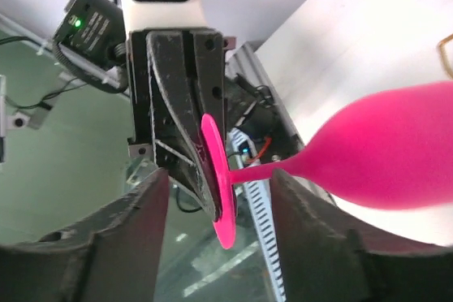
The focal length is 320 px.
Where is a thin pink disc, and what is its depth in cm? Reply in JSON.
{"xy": [224, 226], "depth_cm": 18.4}
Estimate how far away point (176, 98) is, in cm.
20.2
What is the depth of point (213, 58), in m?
0.213
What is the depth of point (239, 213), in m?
0.545
